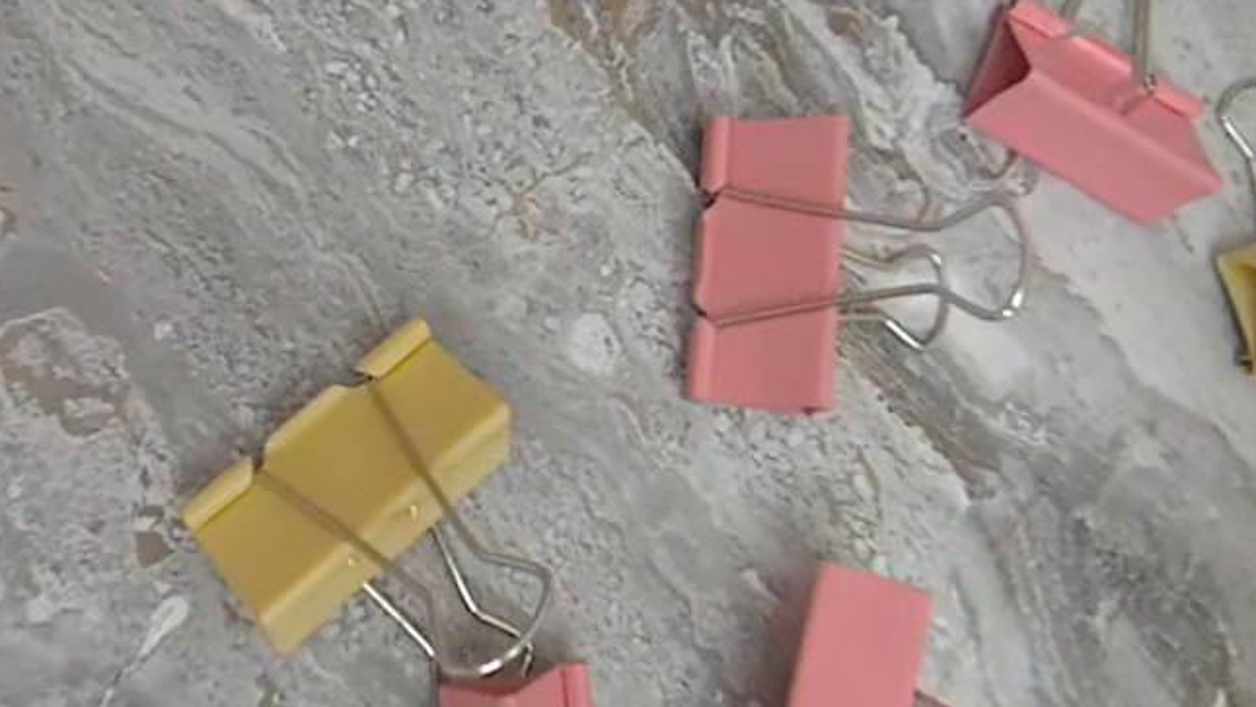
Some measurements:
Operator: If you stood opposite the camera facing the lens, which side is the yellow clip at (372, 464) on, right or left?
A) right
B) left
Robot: A
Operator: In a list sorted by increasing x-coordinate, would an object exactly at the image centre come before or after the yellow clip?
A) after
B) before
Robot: A
